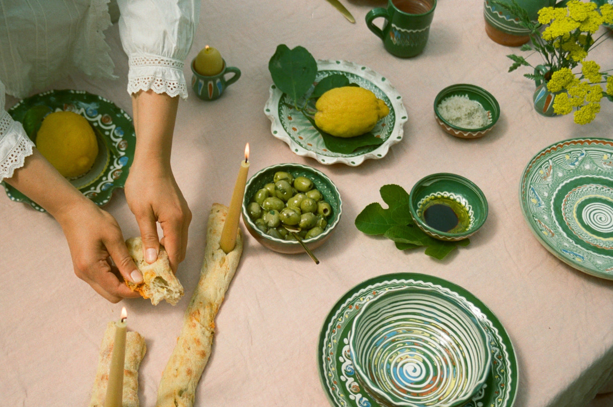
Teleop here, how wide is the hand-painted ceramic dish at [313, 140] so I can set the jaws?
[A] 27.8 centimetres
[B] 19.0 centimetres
B
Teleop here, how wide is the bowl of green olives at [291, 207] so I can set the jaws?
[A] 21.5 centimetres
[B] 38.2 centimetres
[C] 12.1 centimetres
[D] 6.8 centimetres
C
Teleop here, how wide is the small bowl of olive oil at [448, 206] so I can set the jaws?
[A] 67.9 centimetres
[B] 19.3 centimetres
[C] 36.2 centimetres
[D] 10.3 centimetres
D
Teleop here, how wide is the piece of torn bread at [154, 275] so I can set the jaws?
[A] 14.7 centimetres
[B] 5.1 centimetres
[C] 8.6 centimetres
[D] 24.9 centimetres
B
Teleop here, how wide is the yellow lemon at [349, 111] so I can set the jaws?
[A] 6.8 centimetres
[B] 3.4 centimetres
A
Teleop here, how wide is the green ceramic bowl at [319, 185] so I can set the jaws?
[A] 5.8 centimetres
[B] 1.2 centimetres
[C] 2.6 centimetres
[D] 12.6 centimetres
D
